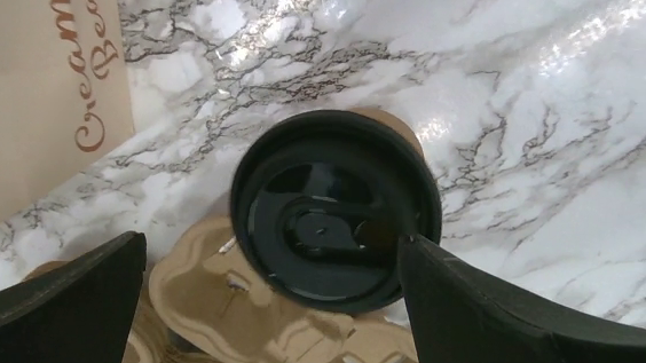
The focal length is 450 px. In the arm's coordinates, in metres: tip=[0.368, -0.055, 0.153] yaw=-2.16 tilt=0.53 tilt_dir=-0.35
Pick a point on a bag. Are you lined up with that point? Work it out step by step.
Bag: pixel (25, 103)
Where the gripper would land: (310, 136)
Error right in the image ≈ -0.111 m
Error up in the image ≈ 0.036 m
Image right, in the arm's axes = (cos(yaw), sin(yaw)) = (cos(-2.16), sin(-2.16)) = (-0.556, -0.831)
Image up, in the arm's axes = (-sin(yaw), cos(yaw)) = (0.831, -0.556)
Move = error right · image right + error up · image up = -0.111 · (-0.556, -0.831) + 0.036 · (0.831, -0.556) = (0.092, 0.072) m
Target = tip + move = (0.368, -0.055) + (0.092, 0.072) = (0.460, 0.017) m
Distance to move = √(0.092² + 0.072²) = 0.117 m
Lined up (within 0.02 m)? 0.117 ≥ 0.02, so no
